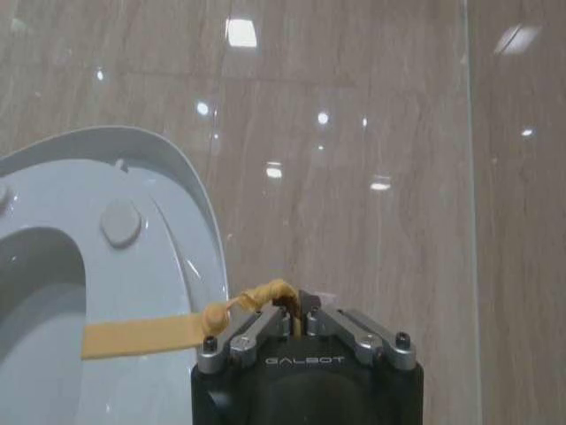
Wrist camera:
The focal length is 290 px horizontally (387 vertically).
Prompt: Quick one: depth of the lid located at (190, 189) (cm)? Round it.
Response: 28

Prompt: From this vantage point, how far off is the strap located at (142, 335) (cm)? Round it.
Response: 20

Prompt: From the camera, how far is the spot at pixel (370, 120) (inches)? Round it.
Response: 21

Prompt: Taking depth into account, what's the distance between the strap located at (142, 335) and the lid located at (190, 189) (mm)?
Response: 114

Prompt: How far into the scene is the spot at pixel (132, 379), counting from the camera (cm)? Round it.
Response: 19

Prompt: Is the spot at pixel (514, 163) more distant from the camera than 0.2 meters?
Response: Yes.

